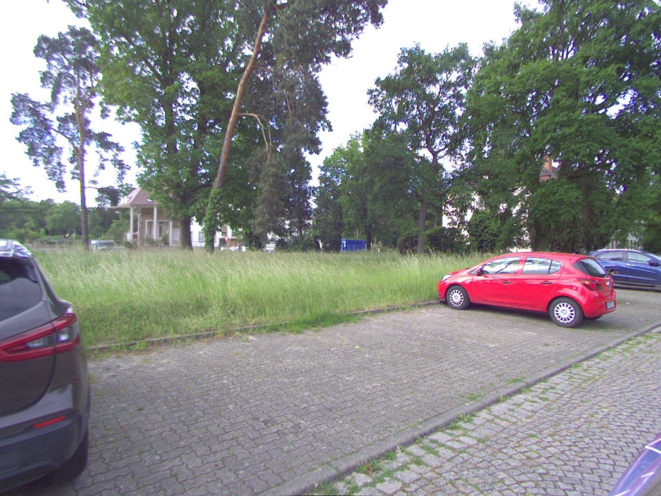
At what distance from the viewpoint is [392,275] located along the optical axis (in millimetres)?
12099

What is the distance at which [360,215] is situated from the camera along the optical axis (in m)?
56.5

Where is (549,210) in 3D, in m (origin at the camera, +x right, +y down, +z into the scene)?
(18.23, -3.02, 34.16)

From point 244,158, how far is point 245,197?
13.3ft

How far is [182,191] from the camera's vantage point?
2860 cm

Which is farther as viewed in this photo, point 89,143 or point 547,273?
point 89,143

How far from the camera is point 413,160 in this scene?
3048 cm

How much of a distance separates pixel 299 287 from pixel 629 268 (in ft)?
46.9

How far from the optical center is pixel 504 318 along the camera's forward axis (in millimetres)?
8984

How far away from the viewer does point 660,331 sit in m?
7.94

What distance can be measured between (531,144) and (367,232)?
25751mm

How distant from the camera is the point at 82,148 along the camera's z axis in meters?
38.9

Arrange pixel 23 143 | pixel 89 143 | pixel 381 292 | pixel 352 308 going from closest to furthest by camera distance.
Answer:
pixel 352 308 < pixel 381 292 < pixel 23 143 < pixel 89 143

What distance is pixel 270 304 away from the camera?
27.6 ft

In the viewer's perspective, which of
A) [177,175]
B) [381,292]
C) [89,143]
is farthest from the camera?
[89,143]

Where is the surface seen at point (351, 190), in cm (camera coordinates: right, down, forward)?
(268, -705, 5262)

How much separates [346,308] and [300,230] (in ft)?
160

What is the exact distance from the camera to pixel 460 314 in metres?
9.04

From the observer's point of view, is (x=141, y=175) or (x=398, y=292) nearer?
(x=398, y=292)

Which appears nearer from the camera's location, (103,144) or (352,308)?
(352,308)

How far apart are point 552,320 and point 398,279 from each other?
387 cm

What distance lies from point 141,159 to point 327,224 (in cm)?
2994

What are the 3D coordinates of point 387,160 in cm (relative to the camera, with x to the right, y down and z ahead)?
(451, -664, 3225)
